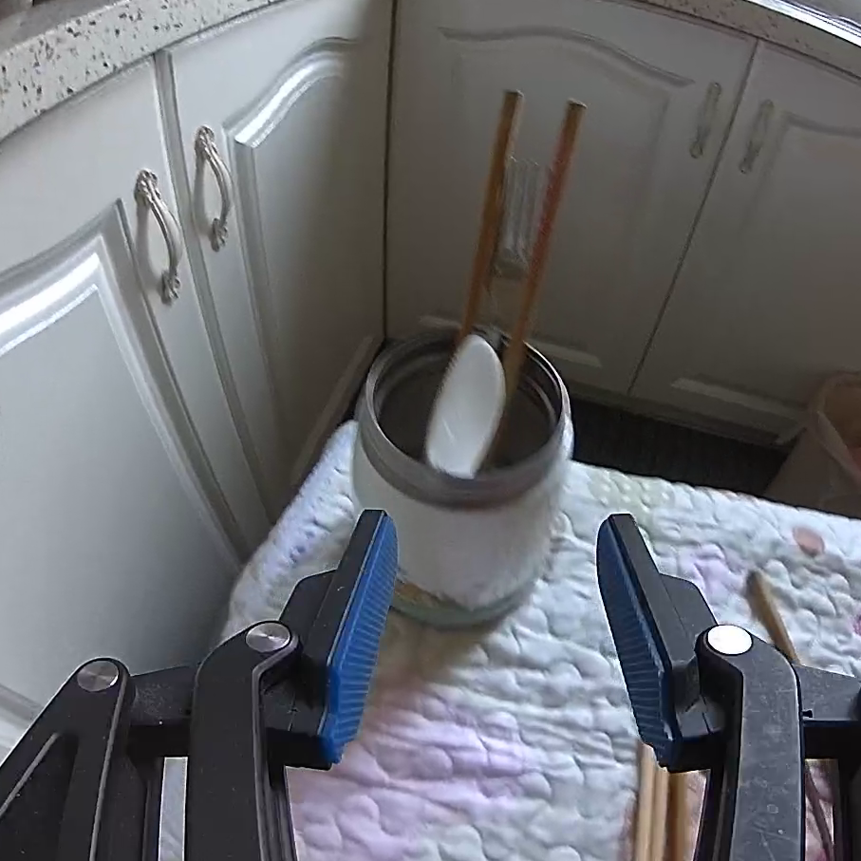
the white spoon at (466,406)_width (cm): 2.6
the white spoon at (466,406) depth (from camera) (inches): 8.5
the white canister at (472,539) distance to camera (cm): 22.7
